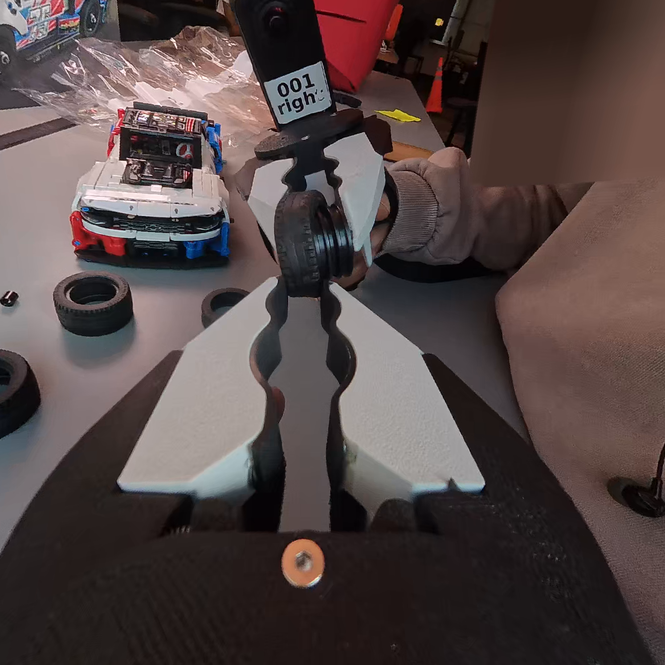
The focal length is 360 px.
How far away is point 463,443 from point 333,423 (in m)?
0.026

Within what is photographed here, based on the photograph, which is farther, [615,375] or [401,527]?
[615,375]

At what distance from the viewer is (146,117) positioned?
331 millimetres

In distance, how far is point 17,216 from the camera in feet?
0.933

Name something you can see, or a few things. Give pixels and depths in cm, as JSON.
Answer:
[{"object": "tyre", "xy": [300, 244], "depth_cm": 13.0}, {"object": "car", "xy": [151, 200], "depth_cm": 26.5}]

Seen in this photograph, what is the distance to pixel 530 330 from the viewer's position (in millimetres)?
270

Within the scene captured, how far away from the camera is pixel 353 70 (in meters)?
0.868

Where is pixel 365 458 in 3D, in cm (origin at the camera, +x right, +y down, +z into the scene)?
(0.6, 2.4, 7.1)

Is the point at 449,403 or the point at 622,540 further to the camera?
the point at 622,540

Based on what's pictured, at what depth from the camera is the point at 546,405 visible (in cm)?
24.1

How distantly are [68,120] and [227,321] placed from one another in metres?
0.536

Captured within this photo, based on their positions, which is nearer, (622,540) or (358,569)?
(358,569)

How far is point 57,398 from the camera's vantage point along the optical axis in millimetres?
184

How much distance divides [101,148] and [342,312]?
478 mm

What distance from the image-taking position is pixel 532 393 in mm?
254

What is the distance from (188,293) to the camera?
26.8 centimetres

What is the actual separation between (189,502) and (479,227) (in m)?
0.352

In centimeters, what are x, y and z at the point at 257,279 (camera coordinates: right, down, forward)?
(-6.6, -4.7, 30.3)
